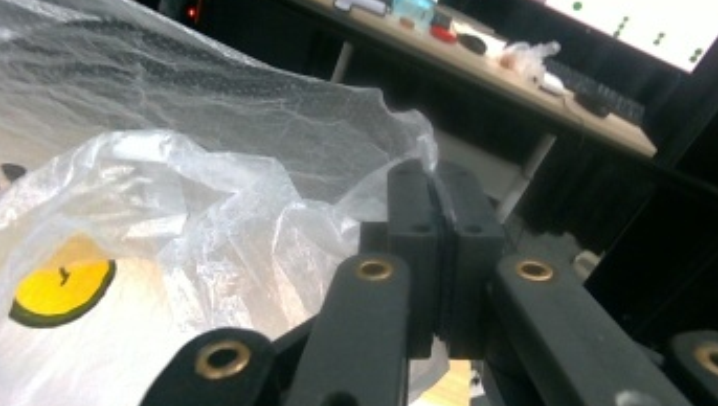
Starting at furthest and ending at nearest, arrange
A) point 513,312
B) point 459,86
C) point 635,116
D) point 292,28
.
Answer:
point 292,28 > point 635,116 > point 459,86 > point 513,312

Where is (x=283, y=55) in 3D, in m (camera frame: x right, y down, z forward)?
(-0.279, -0.554, 1.707)

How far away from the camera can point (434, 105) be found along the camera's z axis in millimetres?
1593

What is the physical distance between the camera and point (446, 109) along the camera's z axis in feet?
5.22

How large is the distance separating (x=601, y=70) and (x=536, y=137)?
1.000ft

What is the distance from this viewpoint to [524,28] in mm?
1315

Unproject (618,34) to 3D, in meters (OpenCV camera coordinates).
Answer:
(0.714, -0.463, 1.181)

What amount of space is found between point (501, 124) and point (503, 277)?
1.59 meters

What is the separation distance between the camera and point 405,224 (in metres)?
0.08

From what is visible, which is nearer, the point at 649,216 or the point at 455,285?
the point at 455,285

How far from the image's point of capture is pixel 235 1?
1738 mm

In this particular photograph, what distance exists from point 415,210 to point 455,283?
0.056 ft

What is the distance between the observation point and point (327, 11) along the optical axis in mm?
973

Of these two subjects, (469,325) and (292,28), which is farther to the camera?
(292,28)

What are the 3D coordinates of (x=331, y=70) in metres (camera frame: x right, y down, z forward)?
(-0.089, -0.450, 1.533)

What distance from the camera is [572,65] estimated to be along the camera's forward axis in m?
1.34

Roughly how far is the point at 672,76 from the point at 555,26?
359 millimetres

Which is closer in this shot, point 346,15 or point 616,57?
point 346,15

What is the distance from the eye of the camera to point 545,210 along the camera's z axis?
1.78 metres

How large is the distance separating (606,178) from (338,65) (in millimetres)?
1064

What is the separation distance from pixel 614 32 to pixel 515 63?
33.3 centimetres

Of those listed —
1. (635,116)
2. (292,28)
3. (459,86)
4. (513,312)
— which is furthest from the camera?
(292,28)

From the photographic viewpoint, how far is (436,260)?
3.21 inches
